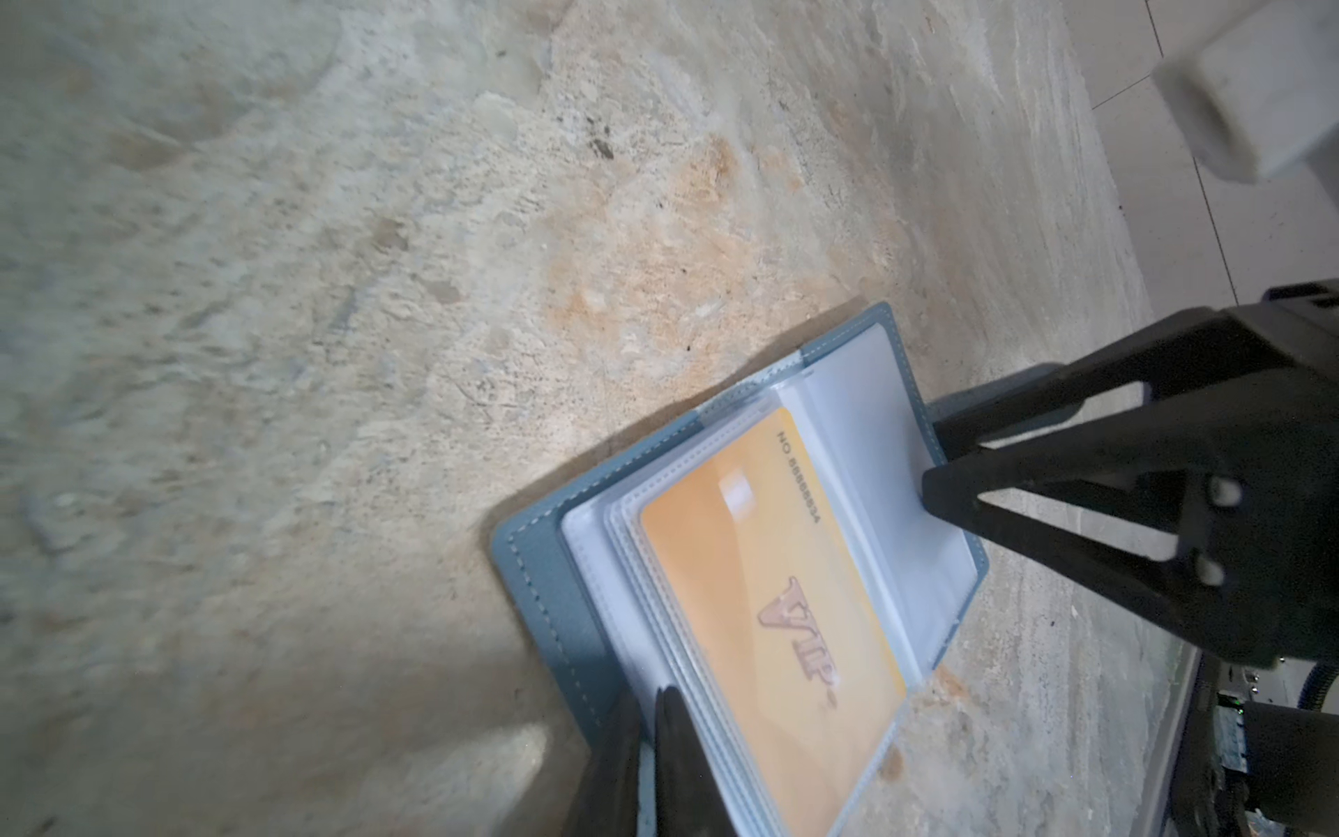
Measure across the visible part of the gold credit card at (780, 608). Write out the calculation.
Physical size ≈ 8.6 cm
Opposite edges: (710, 458), (859, 777)
Size in pixels = sqrt((859 - 710)^2 + (777 - 458)^2) = 352 px
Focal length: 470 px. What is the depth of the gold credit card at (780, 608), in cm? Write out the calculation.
Depth = focal length * physical size / size in pixels = 470 * 8.6 / 352 = 11.5 cm
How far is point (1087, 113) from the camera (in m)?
0.439
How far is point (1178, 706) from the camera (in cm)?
29.0
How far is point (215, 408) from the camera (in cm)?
7.4
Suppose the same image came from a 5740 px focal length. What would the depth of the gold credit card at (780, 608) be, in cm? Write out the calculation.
Depth = focal length * physical size / size in pixels = 5740 * 8.6 / 352 = 140.2 cm
